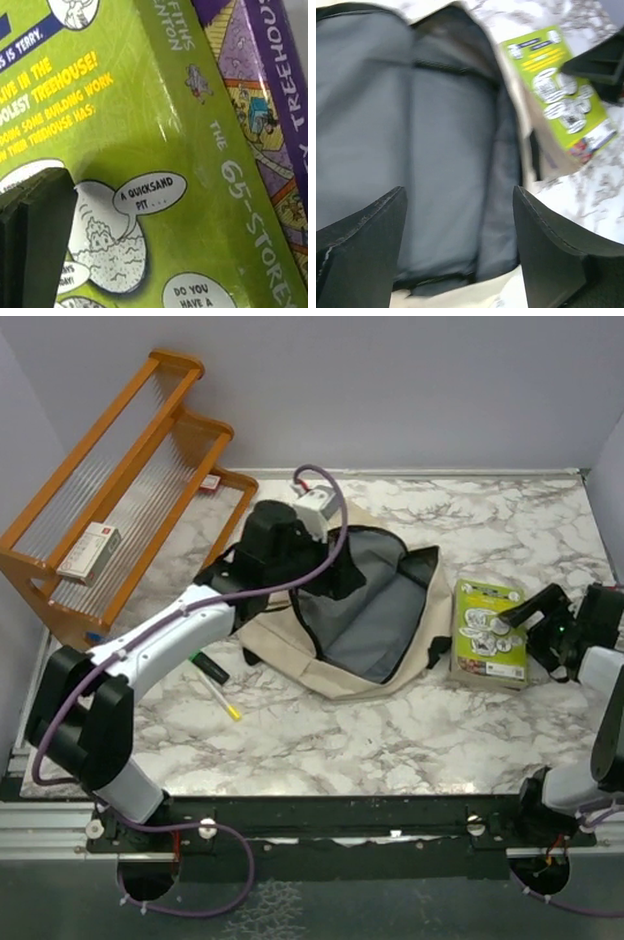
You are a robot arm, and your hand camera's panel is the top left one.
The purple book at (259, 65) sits 13 centimetres from the camera.
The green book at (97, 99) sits 14 centimetres from the camera.
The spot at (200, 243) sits 13 centimetres from the camera.
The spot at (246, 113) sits 14 centimetres from the camera.
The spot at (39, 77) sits 16 centimetres from the camera.
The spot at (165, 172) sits 13 centimetres from the camera.
